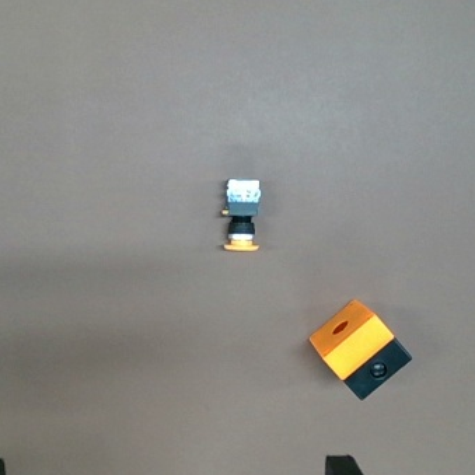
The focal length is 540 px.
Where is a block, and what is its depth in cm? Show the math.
Location: (353, 343)
Edges: (332, 317), (386, 379)
Size in pixels = √((386 - 332)² + (379 - 317)²) = 82 px
Physical size ≈ 9.1 cm
Distance from the camera = focal length × physical size / size in pixels = 540 × 9.1 / 82 = 59.9 cm
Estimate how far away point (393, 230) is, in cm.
61.9
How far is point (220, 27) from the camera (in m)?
0.58
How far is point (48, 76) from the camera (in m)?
0.58
